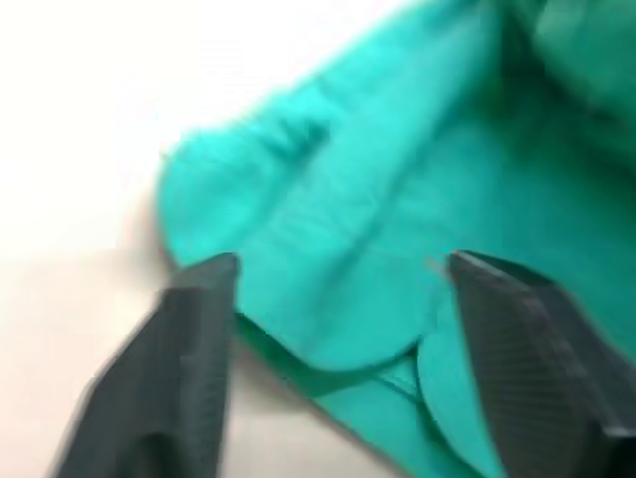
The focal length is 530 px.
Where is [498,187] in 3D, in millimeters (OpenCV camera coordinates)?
(54, -16, 162)

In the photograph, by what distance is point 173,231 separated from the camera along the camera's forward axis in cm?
13.8

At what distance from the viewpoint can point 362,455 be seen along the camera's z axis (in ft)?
0.434

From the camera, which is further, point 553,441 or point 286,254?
point 286,254

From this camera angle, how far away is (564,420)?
0.210 feet

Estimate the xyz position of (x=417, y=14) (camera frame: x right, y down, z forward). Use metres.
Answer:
(0.035, -0.080, 0.188)

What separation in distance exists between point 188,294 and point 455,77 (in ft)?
0.414

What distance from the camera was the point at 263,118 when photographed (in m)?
0.156

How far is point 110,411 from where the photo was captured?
61 mm

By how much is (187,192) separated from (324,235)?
39 millimetres

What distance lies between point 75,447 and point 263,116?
0.116m

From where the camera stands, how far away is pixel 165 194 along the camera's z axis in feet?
0.451

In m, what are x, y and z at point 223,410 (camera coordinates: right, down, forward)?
(-0.014, 0.025, 0.078)

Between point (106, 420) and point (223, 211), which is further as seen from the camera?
point (223, 211)

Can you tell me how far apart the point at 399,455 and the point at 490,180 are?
0.083m

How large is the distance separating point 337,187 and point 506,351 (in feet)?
0.232

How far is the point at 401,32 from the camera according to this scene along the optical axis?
0.182 metres

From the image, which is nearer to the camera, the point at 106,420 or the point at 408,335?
the point at 106,420

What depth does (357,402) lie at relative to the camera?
138 mm

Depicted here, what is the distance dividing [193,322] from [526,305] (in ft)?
0.145

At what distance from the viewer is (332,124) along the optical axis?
15.7 centimetres
